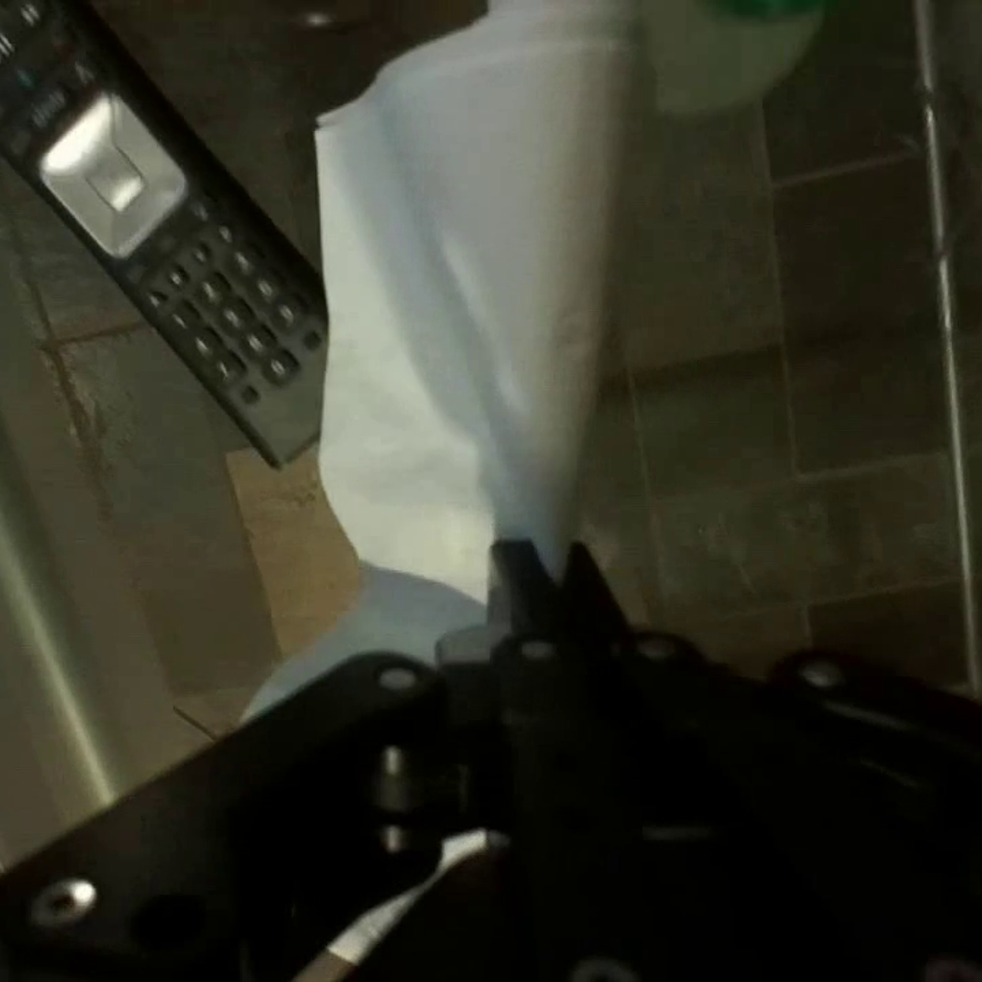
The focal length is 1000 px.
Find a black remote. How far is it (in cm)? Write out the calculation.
Pixel: (34, 66)
Opposite edges: (76, 231), (190, 129)
Apparent span = √((190 - 76)² + (231 - 129)²) = 153 px
Actual span ≈ 4.4 cm
Depth = focal length × actual span / apparent span = 1000 × 4.4 / 153 = 28.8 cm
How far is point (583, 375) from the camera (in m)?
0.159
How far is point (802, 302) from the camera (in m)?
1.010
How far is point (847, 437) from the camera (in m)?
1.052
